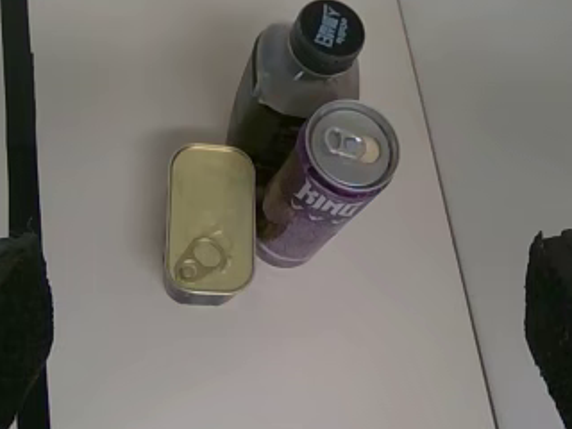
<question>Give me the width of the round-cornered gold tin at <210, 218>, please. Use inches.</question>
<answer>The round-cornered gold tin at <210, 218> is roughly 2.2 in across.</answer>
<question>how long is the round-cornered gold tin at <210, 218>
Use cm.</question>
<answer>Based on the photo, the length of the round-cornered gold tin at <210, 218> is estimated at 10.4 cm.</answer>
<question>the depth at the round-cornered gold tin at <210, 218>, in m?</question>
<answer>Looking through the camera, the round-cornered gold tin at <210, 218> is about 0.452 m away.</answer>
